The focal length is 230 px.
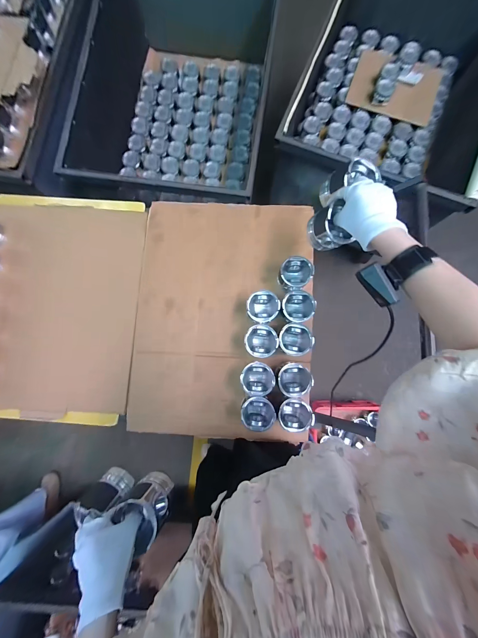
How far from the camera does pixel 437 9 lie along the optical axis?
1023 millimetres

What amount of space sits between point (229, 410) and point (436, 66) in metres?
1.814

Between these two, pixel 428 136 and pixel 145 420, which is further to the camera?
pixel 428 136

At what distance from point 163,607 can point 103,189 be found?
4.484 feet

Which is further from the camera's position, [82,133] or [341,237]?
[82,133]

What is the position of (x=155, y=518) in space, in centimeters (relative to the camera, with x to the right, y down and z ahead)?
(-13.6, 32.5, 37.8)

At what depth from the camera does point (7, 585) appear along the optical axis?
0.749m

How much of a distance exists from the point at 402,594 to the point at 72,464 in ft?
5.921

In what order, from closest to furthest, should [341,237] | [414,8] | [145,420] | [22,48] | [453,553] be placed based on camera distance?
1. [453,553]
2. [341,237]
3. [145,420]
4. [22,48]
5. [414,8]

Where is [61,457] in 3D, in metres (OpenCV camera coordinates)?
(-1.055, 0.820, 1.372)

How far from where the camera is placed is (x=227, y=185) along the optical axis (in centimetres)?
117.7

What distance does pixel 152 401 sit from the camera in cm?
64.3

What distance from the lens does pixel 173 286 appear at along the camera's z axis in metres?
0.687

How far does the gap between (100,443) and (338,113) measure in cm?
229.4

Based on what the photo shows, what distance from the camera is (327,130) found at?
1117mm

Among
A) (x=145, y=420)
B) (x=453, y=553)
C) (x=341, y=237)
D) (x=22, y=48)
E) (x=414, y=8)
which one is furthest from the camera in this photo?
(x=414, y=8)

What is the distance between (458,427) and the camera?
226mm

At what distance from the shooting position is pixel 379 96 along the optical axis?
105.7cm

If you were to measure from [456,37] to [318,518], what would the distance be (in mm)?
1903

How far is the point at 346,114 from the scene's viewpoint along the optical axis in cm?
111.0

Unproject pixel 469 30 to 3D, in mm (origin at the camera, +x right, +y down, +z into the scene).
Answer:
(1005, -1256, 1008)

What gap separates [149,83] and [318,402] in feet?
6.283

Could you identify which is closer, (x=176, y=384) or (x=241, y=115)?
(x=176, y=384)
